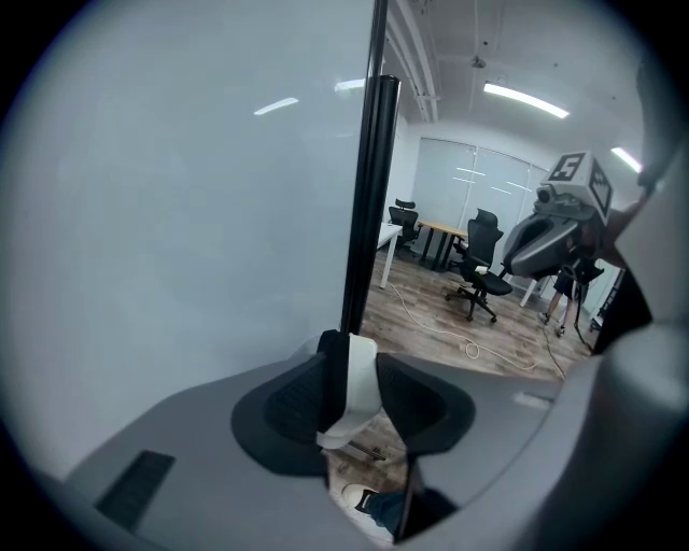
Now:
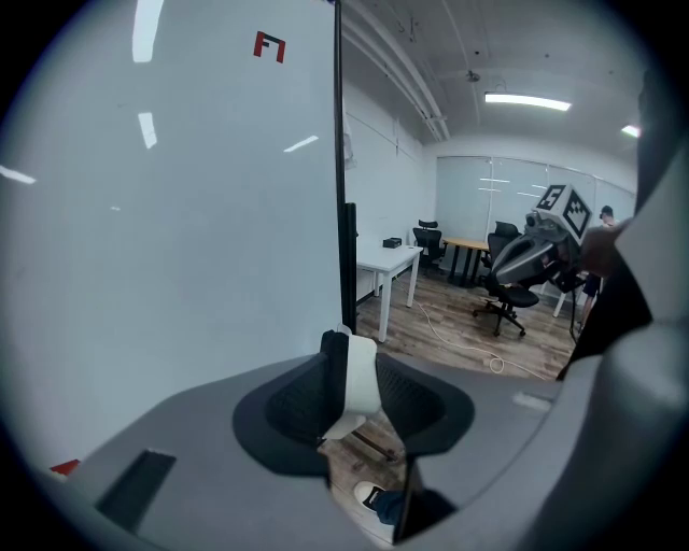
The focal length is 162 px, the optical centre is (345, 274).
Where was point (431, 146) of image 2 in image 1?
[416, 126]
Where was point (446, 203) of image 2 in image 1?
[424, 186]
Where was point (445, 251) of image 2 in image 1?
[418, 233]
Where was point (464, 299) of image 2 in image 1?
[436, 283]
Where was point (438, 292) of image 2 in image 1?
[411, 274]
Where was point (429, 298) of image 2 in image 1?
[401, 280]
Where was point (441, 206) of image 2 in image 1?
[419, 187]
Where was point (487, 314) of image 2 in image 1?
[459, 299]
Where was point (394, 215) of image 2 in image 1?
hidden
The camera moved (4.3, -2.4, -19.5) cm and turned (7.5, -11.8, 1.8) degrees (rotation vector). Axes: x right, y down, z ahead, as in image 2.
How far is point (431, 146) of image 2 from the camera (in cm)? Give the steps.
In image 1: (416, 126)
Lens distortion: too large to triangulate
Depth ~ 276.8 cm
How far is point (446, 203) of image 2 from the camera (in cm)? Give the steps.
In image 1: (424, 186)
Lens distortion: too large to triangulate
Depth ~ 302.9 cm
